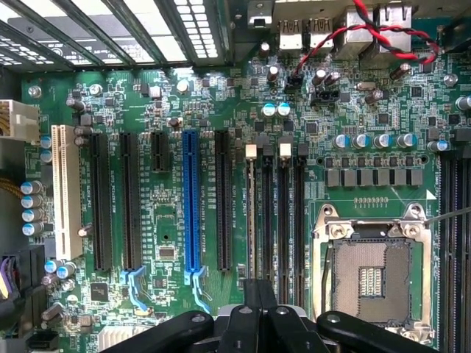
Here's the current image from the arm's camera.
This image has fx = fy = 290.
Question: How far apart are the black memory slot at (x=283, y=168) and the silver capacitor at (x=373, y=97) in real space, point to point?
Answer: 6.9cm.

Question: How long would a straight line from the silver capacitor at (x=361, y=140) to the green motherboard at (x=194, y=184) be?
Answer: 10.7cm.

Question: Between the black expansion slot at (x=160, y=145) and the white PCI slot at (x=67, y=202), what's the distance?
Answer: 6.8cm.

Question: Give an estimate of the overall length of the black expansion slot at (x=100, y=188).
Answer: 8.8cm.

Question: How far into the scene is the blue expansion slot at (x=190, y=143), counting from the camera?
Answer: 18.4cm.

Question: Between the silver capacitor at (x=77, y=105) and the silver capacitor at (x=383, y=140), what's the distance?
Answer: 19.5cm.

